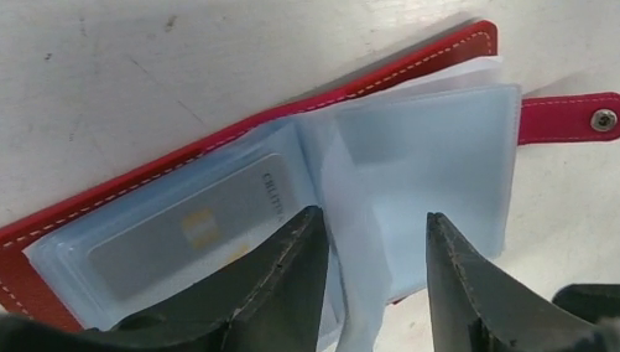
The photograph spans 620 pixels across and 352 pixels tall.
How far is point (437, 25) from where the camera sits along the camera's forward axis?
0.546 feet

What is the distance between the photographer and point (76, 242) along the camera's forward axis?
0.449 ft

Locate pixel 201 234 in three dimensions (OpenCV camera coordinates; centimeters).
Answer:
(-2.8, 1.6, 15.1)

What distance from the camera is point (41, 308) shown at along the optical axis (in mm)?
150

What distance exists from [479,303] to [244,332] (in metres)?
0.035

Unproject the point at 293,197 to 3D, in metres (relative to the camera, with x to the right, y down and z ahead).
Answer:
(-0.004, 0.006, 0.162)

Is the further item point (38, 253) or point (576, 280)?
point (576, 280)

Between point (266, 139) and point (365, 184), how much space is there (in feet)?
0.136

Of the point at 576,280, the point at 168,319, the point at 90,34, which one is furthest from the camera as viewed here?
the point at 576,280

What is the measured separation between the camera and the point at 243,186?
151mm

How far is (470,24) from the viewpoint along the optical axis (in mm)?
172

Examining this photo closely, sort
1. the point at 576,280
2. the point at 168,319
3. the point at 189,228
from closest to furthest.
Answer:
1. the point at 168,319
2. the point at 189,228
3. the point at 576,280

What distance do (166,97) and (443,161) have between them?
9.0 cm

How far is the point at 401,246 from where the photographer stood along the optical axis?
0.199 metres

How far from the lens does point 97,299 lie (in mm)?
146

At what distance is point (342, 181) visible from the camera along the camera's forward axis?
0.558 feet

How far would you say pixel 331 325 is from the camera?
0.675 ft

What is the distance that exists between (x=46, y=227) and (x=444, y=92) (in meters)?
0.115

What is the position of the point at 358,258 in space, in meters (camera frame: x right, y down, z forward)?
(0.018, 0.029, 0.192)

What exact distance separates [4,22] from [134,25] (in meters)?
0.024

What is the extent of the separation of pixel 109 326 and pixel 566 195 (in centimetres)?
21.1

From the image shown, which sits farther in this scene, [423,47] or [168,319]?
[423,47]

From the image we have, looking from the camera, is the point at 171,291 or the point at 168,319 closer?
the point at 168,319
